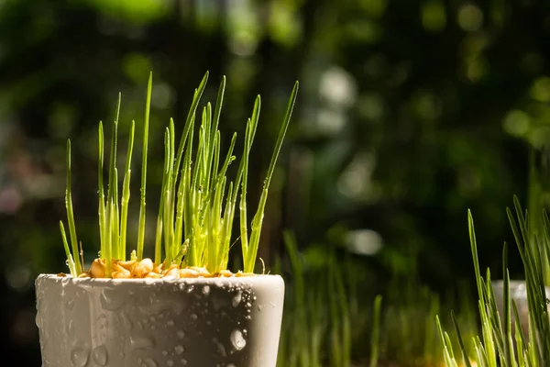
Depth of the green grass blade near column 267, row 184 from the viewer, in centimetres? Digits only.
35.2
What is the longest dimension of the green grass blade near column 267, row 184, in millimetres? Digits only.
65
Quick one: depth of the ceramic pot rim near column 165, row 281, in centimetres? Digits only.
31.9
